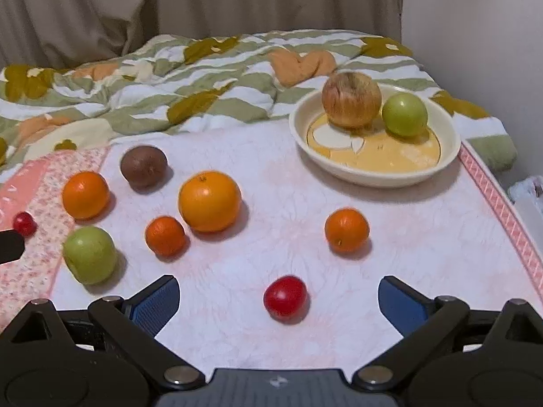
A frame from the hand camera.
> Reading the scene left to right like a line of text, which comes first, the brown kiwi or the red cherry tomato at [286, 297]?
The brown kiwi
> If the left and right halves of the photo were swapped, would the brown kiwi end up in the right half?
Yes
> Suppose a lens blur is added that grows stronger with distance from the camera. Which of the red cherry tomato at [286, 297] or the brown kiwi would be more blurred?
The brown kiwi
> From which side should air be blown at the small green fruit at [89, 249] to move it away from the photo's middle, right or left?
Right
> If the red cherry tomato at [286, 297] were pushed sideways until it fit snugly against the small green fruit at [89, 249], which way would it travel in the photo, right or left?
Left
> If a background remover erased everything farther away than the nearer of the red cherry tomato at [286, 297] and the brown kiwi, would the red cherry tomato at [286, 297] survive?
Yes
